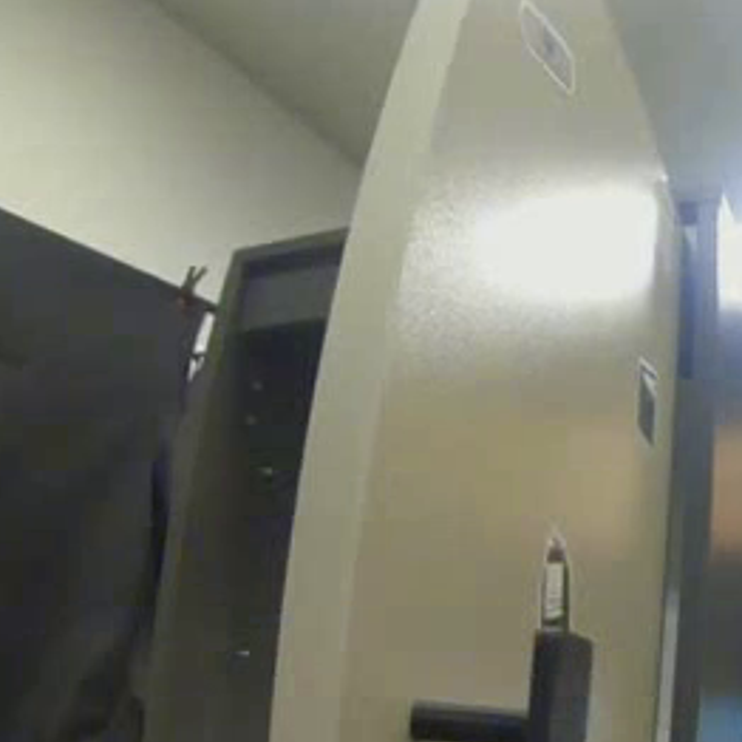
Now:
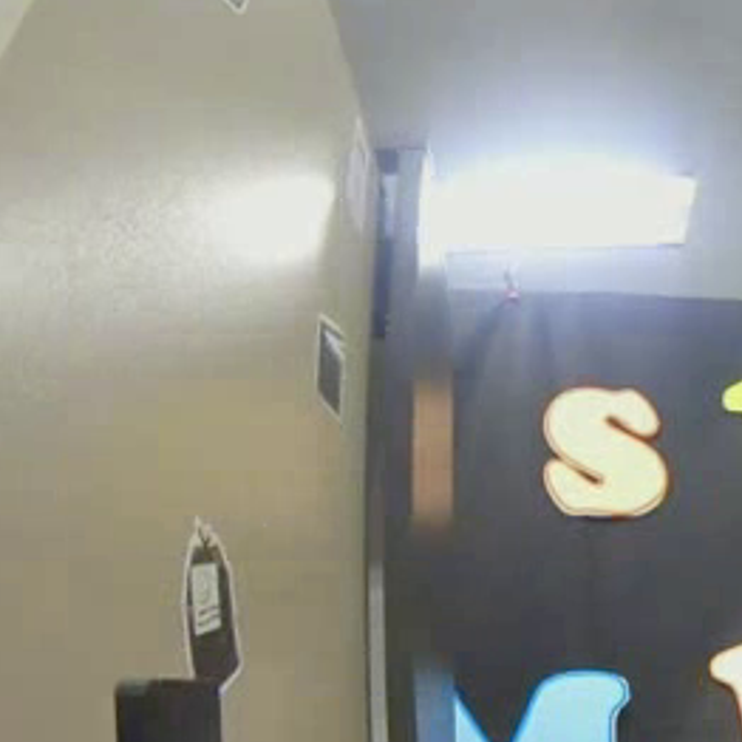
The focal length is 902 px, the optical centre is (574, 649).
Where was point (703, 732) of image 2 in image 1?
out of view
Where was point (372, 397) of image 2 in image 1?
[677, 433]
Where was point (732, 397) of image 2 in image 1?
out of view
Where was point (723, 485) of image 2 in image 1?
out of view
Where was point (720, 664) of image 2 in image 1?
out of view
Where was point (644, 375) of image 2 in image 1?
out of view
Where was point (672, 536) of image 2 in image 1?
out of view
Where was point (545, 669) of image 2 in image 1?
out of view
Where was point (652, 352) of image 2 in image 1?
out of view
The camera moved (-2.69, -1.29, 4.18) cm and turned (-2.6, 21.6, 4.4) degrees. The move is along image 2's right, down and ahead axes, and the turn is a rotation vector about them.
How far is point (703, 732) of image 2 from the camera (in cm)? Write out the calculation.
Same point in image 1: out of view, so can't triangulate
Estimated depth: about 109.6 cm
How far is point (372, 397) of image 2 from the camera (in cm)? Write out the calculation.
Same point in image 1: (677, 433)
Lens distortion: too large to triangulate
Estimated depth: about 42.7 cm
